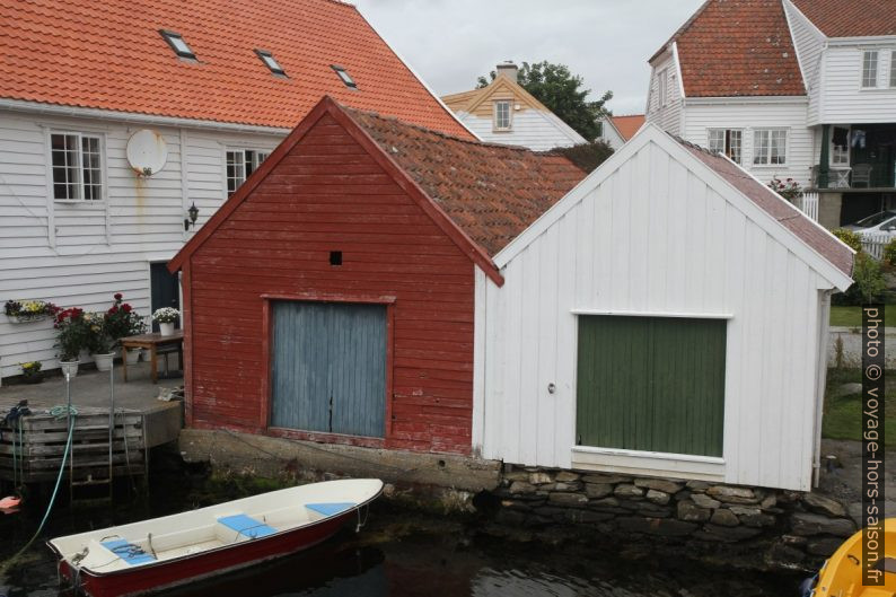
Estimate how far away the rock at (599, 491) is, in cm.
1146.1
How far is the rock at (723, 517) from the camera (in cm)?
1086.7
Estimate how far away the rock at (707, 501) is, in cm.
1098.0
